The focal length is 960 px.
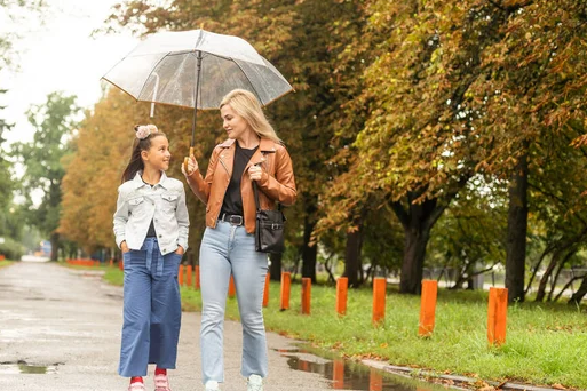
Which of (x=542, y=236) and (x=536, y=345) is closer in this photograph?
(x=536, y=345)

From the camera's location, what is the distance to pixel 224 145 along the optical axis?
6601mm

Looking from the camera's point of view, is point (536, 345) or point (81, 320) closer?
point (536, 345)

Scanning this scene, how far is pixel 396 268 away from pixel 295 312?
1953cm

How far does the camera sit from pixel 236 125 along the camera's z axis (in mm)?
6572

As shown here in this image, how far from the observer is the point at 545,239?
29203 mm

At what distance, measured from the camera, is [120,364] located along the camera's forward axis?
21.8 feet

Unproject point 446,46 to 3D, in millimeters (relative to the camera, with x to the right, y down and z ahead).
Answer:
(2462, -2398, 15384)

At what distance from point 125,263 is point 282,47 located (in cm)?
1651

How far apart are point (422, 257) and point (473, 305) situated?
8.72m

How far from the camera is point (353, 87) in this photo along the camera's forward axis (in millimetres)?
23447

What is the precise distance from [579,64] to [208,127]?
12.8 meters

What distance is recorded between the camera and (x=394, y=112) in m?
17.5

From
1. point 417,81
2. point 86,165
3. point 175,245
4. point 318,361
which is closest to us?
point 175,245

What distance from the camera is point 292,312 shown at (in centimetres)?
1749

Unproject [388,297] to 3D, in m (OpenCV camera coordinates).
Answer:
(2.01, 2.17, 20.30)

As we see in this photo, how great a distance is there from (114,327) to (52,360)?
4775 mm

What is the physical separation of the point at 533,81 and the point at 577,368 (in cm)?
763

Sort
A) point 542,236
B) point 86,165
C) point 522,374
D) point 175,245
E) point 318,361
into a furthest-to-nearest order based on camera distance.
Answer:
point 86,165 > point 542,236 > point 318,361 > point 522,374 > point 175,245

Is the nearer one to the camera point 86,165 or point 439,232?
point 439,232

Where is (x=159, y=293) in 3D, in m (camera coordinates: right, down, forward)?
(-0.95, 0.70, 6.86)

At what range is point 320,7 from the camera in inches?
943

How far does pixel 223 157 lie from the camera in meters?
6.54
